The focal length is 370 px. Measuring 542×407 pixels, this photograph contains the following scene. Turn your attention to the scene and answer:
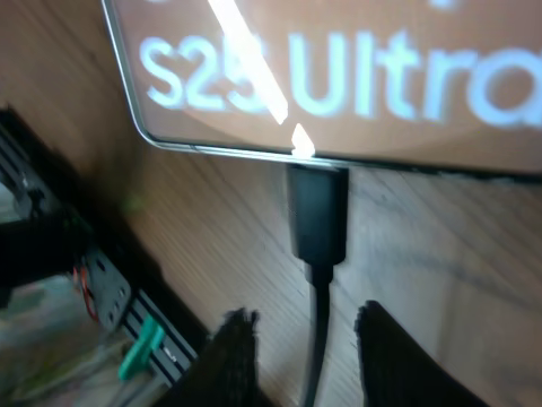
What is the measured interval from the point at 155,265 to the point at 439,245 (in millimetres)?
259

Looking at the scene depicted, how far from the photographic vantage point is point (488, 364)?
20.8 centimetres

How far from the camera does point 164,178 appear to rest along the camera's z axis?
33.2 cm

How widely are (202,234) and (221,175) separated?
0.186 ft

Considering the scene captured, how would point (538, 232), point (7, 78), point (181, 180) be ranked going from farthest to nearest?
point (7, 78) → point (181, 180) → point (538, 232)

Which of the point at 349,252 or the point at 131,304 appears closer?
the point at 349,252

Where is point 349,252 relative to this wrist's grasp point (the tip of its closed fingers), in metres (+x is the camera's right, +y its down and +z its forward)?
(0.048, -0.001, 0.151)

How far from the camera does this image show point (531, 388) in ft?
0.64

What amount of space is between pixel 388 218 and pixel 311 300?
0.09 metres

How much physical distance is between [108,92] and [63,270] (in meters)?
0.17

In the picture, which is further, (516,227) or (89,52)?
(89,52)

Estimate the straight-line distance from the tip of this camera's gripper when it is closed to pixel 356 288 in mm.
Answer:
163

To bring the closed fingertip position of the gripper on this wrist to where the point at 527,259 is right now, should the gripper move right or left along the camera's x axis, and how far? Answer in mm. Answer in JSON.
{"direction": "right", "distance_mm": 133}

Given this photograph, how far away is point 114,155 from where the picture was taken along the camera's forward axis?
1.197ft

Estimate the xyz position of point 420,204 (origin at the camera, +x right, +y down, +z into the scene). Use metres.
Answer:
(0.090, 0.000, 0.215)

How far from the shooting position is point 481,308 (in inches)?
8.06

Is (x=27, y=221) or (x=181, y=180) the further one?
(x=27, y=221)

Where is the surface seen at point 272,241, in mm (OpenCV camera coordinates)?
(2, 29, 279)

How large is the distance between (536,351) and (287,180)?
0.594ft

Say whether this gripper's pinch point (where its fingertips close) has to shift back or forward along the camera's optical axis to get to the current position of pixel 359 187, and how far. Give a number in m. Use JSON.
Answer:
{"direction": "forward", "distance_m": 0.139}

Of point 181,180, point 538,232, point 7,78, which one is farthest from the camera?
point 7,78

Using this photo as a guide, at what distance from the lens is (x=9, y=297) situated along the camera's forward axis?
31.8 centimetres

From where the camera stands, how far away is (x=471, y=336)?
0.690 feet

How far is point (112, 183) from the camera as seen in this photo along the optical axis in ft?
1.23

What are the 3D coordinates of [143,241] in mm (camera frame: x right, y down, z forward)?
(-122, 37, 362)

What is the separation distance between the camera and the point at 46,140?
427 mm

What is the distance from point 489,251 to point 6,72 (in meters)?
0.54
